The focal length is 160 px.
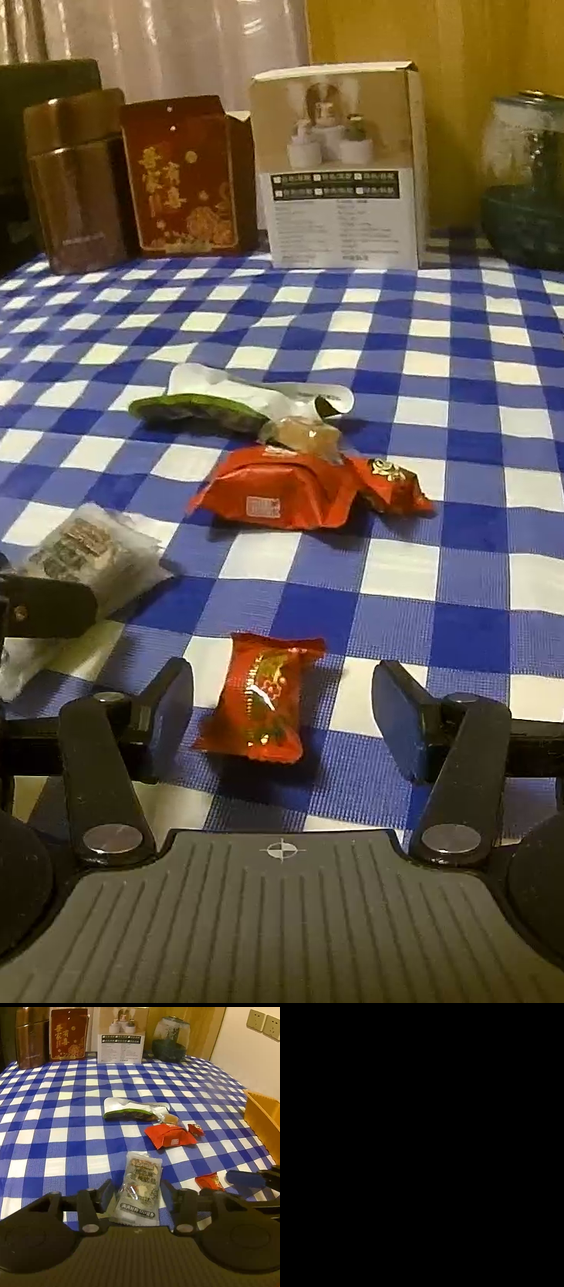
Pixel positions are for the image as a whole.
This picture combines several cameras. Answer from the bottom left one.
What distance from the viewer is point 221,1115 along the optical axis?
1.042 ft

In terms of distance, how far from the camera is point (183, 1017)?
0.462 m

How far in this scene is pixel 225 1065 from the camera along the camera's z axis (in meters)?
0.569

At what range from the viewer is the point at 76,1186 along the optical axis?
0.167m

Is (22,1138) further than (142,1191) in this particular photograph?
Yes

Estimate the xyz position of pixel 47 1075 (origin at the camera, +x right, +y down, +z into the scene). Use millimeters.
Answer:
(-232, -179, 327)

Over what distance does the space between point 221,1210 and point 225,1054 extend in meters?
0.736

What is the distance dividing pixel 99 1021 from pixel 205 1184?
43.9 cm

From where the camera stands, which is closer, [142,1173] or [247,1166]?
[142,1173]

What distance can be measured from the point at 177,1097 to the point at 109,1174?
0.235 meters

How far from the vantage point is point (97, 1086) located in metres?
0.317

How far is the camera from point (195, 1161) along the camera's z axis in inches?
8.68

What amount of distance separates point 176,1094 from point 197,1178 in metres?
0.216

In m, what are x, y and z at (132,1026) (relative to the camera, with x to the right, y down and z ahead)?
(-0.018, -0.324, 0.344)

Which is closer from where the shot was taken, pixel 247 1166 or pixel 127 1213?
pixel 127 1213

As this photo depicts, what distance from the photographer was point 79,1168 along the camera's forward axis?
0.184 metres

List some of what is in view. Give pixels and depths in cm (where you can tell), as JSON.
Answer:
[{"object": "white box", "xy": [120, 1044], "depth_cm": 38.0}, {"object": "small red sweet", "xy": [196, 1130], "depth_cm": 23.8}, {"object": "green-white pouch", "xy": [129, 1109], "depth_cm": 24.4}, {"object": "red box", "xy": [68, 1035], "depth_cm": 33.8}, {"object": "clear-wrapped brown sweet", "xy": [170, 1119]}, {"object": "brown tin", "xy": [31, 1041], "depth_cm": 29.6}]

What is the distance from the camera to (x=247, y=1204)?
0.233 feet
